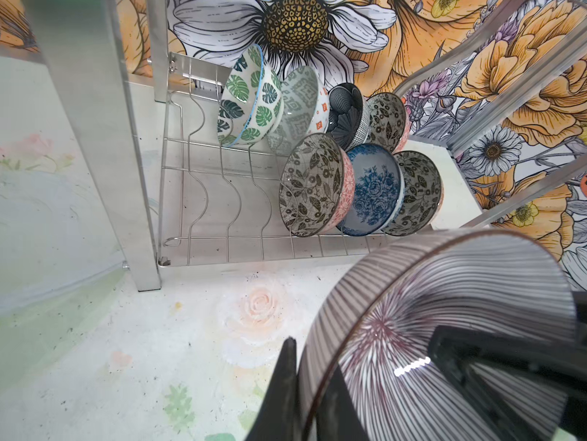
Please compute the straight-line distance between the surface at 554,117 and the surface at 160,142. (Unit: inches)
Roughly 31.4 inches in a straight line.
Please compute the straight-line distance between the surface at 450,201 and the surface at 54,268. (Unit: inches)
Roughly 26.2 inches in a straight line.
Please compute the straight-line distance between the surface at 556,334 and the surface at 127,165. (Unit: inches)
Roughly 8.1 inches in a straight line.
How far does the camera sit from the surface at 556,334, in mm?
The camera is 103 millimetres from the surface at 556,334.
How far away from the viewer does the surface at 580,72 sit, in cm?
Close to 47.6 centimetres.
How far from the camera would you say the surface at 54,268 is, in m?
It's about 0.248 metres away.
